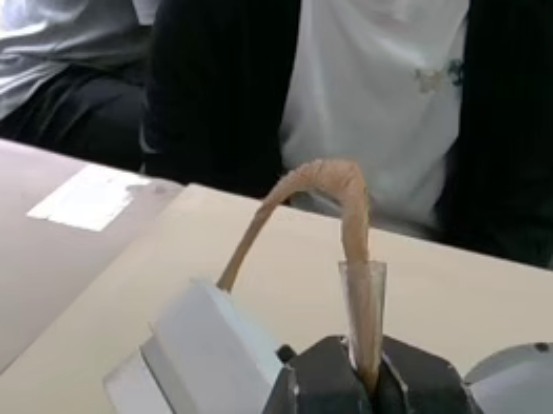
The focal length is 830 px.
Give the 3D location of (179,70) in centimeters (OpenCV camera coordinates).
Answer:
(-10.8, -15.0, 96.1)

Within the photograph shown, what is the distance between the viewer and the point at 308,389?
0.248 ft

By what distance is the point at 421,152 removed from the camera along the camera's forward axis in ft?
3.106

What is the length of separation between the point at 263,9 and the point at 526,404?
0.773 metres

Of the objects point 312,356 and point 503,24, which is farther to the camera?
point 503,24

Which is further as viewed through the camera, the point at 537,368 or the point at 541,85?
the point at 541,85

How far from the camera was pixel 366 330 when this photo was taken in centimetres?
8.6

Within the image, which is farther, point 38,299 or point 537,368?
point 38,299

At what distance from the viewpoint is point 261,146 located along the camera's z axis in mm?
968

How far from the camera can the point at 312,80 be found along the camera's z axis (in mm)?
933

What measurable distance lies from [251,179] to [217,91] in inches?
4.21

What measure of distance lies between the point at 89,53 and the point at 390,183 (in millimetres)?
636

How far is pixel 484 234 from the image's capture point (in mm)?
979

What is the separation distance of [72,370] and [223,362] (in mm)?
355

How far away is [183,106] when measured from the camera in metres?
0.972

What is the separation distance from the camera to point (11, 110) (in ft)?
4.669

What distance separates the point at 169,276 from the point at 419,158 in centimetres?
45.3

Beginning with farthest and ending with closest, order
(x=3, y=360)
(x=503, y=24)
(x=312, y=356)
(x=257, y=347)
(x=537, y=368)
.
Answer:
(x=503, y=24) → (x=3, y=360) → (x=537, y=368) → (x=257, y=347) → (x=312, y=356)

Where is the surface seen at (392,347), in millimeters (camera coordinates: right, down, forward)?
(12, 15, 85)

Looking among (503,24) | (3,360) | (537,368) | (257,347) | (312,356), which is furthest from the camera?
(503,24)

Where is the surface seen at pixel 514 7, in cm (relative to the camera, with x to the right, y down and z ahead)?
(25.3, -21.1, 91.9)

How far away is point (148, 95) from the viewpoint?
1013 millimetres

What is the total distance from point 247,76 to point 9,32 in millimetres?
599
